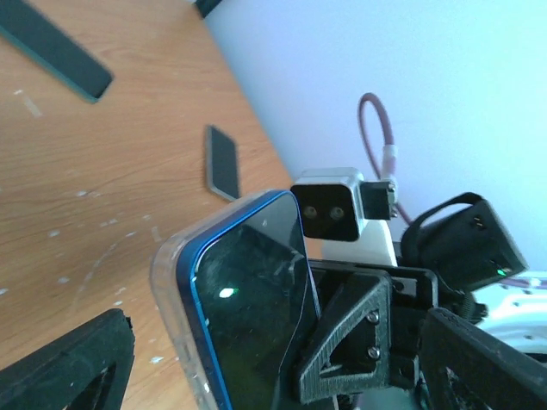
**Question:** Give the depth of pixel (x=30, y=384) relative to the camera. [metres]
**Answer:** 0.058 m

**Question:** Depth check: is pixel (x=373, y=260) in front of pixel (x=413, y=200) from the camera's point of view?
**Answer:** yes

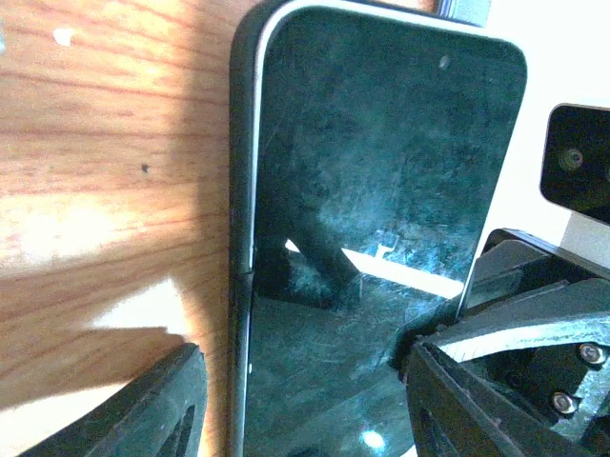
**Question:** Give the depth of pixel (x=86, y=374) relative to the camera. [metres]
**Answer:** 0.072 m

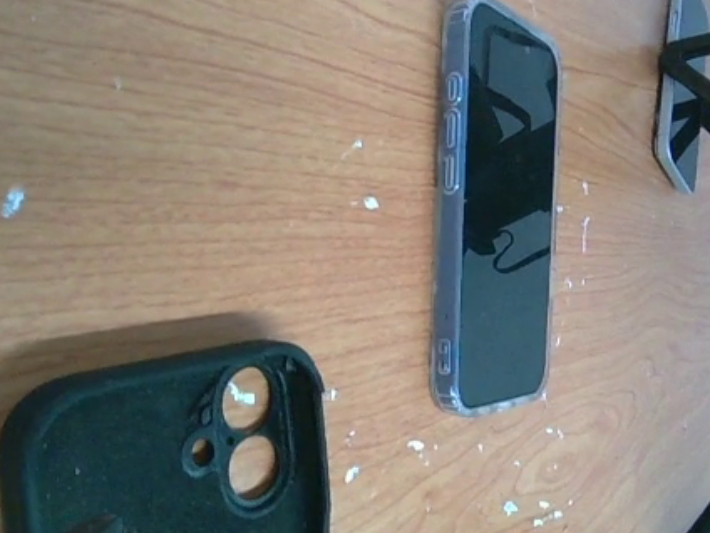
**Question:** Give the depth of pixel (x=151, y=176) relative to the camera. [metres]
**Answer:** 0.152 m

